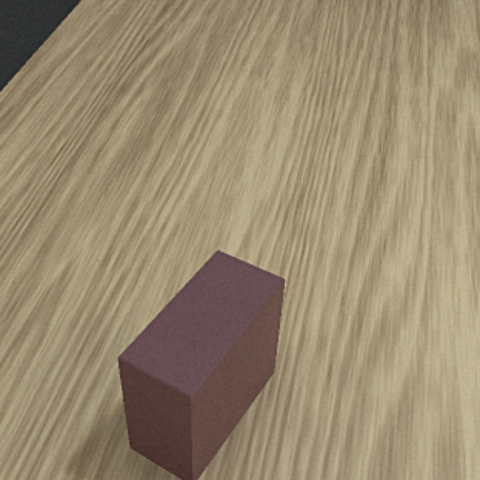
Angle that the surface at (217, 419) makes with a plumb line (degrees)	0
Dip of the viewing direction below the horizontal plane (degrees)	42
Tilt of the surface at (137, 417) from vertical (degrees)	0
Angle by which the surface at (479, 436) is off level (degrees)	0
